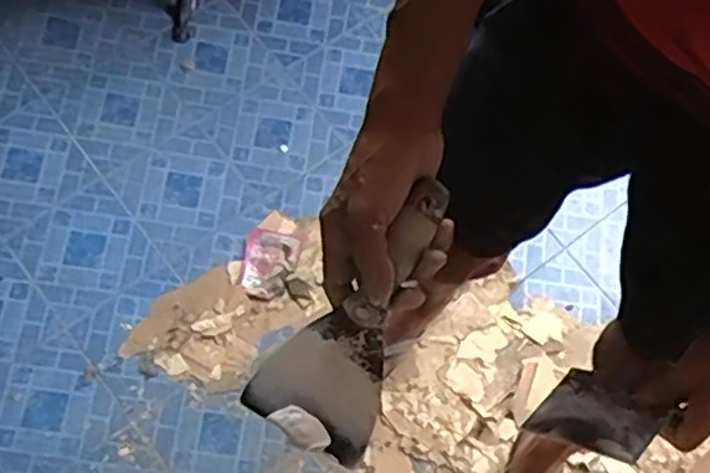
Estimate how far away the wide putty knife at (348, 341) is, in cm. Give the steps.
Edges: (447, 192), (285, 435)
Physical size across the line of sight ≈ 20.1 cm
Apparent size = √((447 − 285)² + (435 − 192)²) = 292 px
Focal length ≈ 740 px
Distance from the camera = focal length × physical size / apparent size = 740 × 20.1 / 292 = 50.9 cm
